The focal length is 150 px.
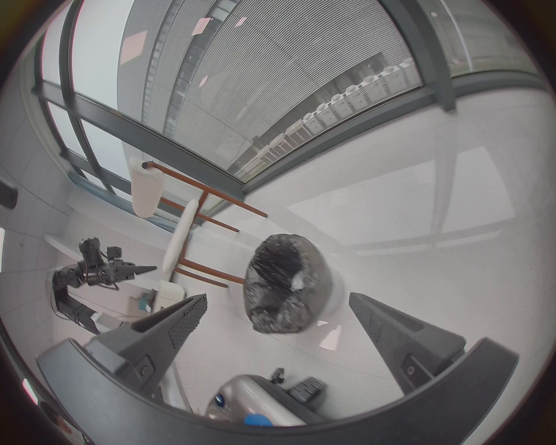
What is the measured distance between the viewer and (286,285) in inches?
15.24

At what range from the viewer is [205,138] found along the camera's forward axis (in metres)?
0.854

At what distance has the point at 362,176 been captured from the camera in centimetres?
50.8

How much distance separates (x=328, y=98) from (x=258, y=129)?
39.5 centimetres

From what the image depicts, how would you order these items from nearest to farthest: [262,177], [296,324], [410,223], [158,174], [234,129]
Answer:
[296,324] → [410,223] → [158,174] → [234,129] → [262,177]

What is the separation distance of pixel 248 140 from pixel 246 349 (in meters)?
1.139

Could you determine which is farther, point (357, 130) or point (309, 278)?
point (357, 130)

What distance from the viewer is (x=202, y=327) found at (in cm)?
99.9

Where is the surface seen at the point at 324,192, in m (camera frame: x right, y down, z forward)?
(0.204, -0.132, 0.629)

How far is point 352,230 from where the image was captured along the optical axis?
47.3 cm

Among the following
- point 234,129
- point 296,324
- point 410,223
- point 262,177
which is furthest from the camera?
point 262,177

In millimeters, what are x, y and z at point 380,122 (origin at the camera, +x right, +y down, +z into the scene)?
(438, -425, 483)

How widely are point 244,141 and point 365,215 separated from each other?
30.81 inches

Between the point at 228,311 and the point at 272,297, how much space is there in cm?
67.5

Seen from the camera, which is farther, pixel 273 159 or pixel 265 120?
pixel 273 159

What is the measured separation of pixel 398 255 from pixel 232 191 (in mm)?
1147

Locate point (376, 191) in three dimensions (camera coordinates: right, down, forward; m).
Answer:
(0.337, -0.106, 0.448)

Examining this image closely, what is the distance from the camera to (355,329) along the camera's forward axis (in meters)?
0.338

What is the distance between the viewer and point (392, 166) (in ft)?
1.388

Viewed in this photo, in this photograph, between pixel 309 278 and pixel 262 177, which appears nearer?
pixel 309 278

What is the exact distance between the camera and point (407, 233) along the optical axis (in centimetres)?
33.4

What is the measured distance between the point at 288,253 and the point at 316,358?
0.367m

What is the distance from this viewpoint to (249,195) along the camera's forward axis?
47.35 inches
